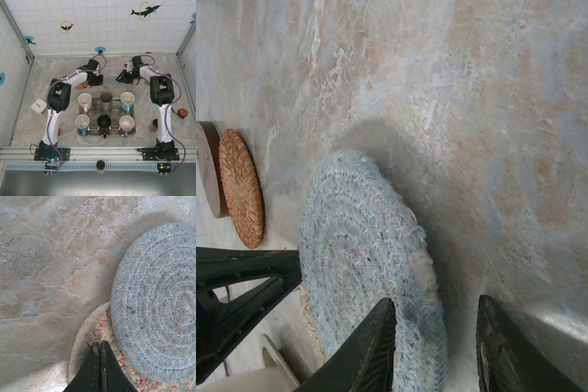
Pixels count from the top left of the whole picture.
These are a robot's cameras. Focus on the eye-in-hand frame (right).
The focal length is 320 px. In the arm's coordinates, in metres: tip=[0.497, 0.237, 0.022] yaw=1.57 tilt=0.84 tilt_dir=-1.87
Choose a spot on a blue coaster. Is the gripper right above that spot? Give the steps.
Blue coaster: at (365, 261)
Going straight down, the gripper lands at: (436, 313)
Gap right in the image ≈ -0.035 m
Gap up in the image ≈ 0.006 m
Image right, in the arm's axes = (cos(yaw), sin(yaw)) = (cos(1.57), sin(1.57)) = (0.001, 1.000)
Image up, in the arm's axes = (-sin(yaw), cos(yaw)) = (-1.000, 0.001)
Move = gap right × image right + gap up × image up = -0.035 × (0.001, 1.000) + 0.006 × (-1.000, 0.001) = (-0.006, -0.035) m
Target = tip + move = (0.497, 0.237) + (-0.006, -0.035) = (0.491, 0.202) m
Distance to move = √((-0.006)² + (-0.035)²) = 0.036 m
Lined up (within 0.02 m)? 0.036 ≥ 0.02, so no
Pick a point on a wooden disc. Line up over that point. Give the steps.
Wooden disc: at (207, 167)
Going straight down, the gripper lands at: (436, 313)
Gap right in the image ≈ -0.360 m
Gap up in the image ≈ 0.009 m
Image right, in the arm's axes = (cos(yaw), sin(yaw)) = (cos(1.57), sin(1.57)) = (0.001, 1.000)
Image up, in the arm's axes = (-sin(yaw), cos(yaw)) = (-1.000, 0.001)
Move = gap right × image right + gap up × image up = -0.360 × (0.001, 1.000) + 0.009 × (-1.000, 0.001) = (-0.009, -0.360) m
Target = tip + move = (0.497, 0.237) + (-0.009, -0.360) = (0.488, -0.123) m
Distance to move = √((-0.009)² + (-0.360)²) = 0.360 m
Lined up already (within 0.02 m)? 0.360 ≥ 0.02, so no
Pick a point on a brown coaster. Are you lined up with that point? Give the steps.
Brown coaster: at (240, 188)
Going straight down, the gripper lands at: (436, 313)
Gap right in the image ≈ -0.251 m
Gap up in the image ≈ 0.001 m
Image right, in the arm's axes = (cos(yaw), sin(yaw)) = (cos(1.57), sin(1.57)) = (0.001, 1.000)
Image up, in the arm's axes = (-sin(yaw), cos(yaw)) = (-1.000, 0.001)
Move = gap right × image right + gap up × image up = -0.251 × (0.001, 1.000) + 0.001 × (-1.000, 0.001) = (-0.001, -0.251) m
Target = tip + move = (0.497, 0.237) + (-0.001, -0.251) = (0.496, -0.014) m
Distance to move = √((-0.001)² + (-0.251)²) = 0.251 m
Lined up (within 0.02 m)? 0.251 ≥ 0.02, so no
